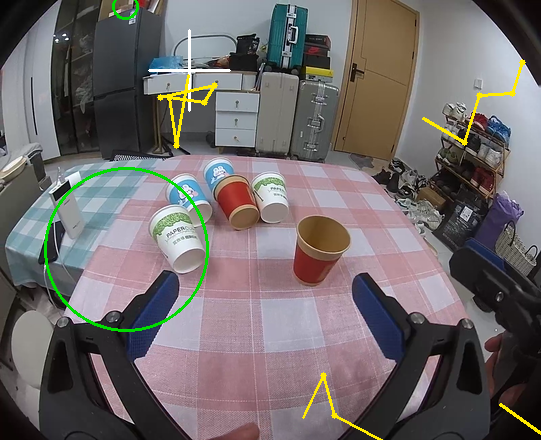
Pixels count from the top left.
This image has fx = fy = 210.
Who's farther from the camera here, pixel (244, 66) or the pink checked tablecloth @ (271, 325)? pixel (244, 66)
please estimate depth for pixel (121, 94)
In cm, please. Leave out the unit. 144.5
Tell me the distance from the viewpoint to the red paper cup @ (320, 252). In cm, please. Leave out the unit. 25.5
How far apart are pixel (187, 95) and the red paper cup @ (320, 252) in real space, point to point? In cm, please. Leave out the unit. 242.5
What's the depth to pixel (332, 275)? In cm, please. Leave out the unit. 32.8
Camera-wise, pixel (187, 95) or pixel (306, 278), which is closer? pixel (306, 278)
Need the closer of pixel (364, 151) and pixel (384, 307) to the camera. pixel (384, 307)
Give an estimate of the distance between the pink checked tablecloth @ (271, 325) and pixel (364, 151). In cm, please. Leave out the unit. 292.2
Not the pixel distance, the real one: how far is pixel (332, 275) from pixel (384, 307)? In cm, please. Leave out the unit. 27.0
